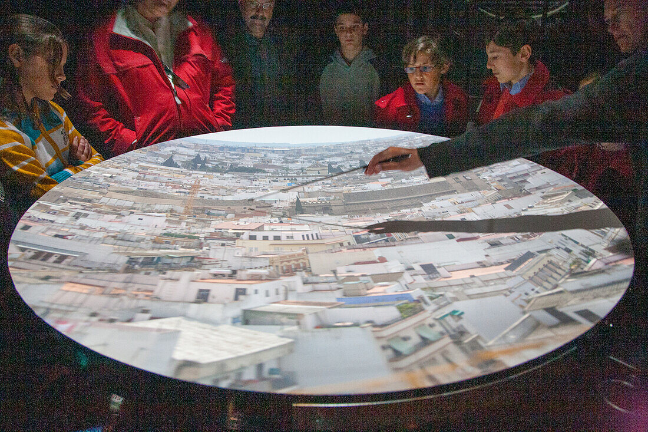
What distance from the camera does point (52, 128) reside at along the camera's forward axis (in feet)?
7.14

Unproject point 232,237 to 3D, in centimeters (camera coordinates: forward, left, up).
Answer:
(140, 26, -6)

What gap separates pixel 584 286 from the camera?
1.00 meters

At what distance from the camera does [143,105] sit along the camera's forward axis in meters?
2.75

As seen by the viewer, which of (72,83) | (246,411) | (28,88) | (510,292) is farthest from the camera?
(72,83)

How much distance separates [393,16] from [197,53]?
128 cm

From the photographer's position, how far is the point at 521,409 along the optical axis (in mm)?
1437

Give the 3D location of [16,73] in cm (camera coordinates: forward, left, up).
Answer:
(203, 129, 60)

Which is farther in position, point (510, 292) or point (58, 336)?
point (510, 292)

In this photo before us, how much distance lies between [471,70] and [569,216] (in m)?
1.64

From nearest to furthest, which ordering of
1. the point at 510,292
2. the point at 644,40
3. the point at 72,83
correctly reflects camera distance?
the point at 510,292 → the point at 644,40 → the point at 72,83

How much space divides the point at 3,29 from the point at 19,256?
1402 millimetres

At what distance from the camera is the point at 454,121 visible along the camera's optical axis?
2.86 m

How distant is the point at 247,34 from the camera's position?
3.07 meters

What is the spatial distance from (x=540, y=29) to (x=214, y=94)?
1.94 meters

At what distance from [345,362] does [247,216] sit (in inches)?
34.4

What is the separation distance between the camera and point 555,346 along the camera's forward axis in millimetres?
802

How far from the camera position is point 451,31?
2938 mm

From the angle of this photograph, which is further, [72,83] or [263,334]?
[72,83]

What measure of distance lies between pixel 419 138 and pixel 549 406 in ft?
4.12

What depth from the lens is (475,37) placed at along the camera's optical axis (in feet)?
9.21

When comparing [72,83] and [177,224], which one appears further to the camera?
[72,83]

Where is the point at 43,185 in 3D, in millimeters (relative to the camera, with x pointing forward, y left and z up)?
(1978, 1140, 125)
